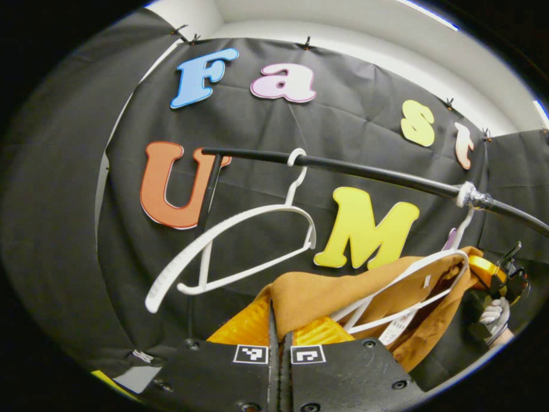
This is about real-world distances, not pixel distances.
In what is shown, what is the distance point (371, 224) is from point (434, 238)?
32.9cm

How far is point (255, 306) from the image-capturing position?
0.110 m

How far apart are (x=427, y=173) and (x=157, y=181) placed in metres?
0.942

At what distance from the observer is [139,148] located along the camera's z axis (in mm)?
494

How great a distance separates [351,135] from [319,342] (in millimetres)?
625

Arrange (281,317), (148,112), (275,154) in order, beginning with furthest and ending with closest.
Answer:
(148,112) → (275,154) → (281,317)

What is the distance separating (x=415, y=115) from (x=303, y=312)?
835 mm

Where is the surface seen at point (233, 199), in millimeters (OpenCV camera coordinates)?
(-118, -22, 545)

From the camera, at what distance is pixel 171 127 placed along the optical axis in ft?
1.662

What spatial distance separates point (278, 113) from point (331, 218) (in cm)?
39.9

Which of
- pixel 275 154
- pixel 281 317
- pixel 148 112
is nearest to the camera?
pixel 281 317

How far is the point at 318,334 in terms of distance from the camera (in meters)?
0.078

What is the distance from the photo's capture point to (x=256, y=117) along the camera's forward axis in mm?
530

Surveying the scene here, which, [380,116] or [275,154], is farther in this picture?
[380,116]

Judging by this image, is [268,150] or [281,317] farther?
[268,150]

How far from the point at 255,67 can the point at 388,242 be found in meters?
0.816

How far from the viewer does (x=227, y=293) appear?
0.555 metres

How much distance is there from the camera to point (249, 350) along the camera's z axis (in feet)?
0.193

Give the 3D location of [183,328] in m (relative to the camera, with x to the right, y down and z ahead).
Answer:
(-0.401, 0.593, 0.600)

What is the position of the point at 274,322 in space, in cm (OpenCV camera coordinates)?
(-0.1, 7.6, 9.2)

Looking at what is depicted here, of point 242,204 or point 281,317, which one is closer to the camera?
point 281,317

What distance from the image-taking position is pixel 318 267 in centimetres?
56.5

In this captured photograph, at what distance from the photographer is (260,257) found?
554 millimetres
